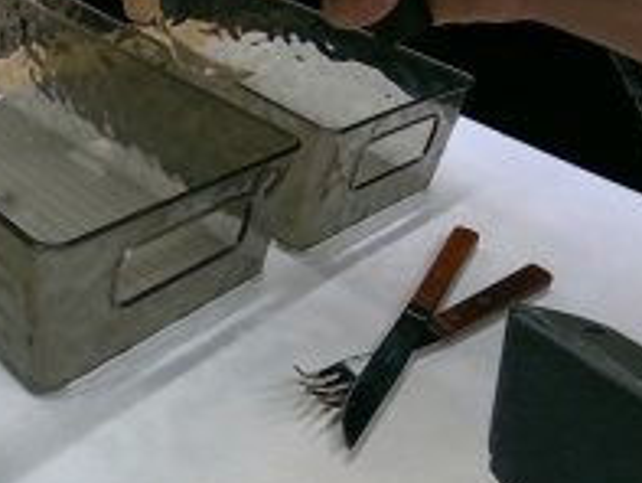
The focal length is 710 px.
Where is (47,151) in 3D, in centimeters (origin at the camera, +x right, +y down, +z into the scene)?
(-17.0, -5.7, 42.1)

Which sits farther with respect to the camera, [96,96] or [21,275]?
[96,96]

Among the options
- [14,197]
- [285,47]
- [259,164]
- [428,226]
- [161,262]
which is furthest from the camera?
[285,47]

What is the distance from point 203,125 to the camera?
0.37 meters

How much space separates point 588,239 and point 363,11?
27.9cm

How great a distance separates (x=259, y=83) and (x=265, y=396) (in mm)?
328

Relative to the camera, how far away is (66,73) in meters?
0.43

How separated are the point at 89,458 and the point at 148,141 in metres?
0.21

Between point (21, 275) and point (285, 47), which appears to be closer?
point (21, 275)

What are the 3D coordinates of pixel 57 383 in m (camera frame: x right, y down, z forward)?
(-0.106, 0.057, 0.270)

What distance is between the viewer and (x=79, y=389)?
27.7 cm

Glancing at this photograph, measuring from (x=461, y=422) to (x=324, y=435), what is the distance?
66mm

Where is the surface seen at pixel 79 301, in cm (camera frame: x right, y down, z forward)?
(-9.1, 2.2, 25.5)

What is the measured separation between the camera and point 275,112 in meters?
0.37

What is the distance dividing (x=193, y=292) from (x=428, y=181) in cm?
22.6

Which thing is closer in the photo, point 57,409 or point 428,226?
point 57,409

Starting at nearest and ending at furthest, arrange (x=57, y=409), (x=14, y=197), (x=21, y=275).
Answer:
(x=21, y=275) → (x=57, y=409) → (x=14, y=197)

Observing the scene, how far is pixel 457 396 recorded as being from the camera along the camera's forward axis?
33.8cm

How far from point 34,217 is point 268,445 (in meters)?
0.18

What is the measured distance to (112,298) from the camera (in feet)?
0.89

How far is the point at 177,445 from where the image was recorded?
0.883 ft

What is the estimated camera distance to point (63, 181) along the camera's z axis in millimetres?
398

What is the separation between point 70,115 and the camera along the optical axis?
0.44 meters
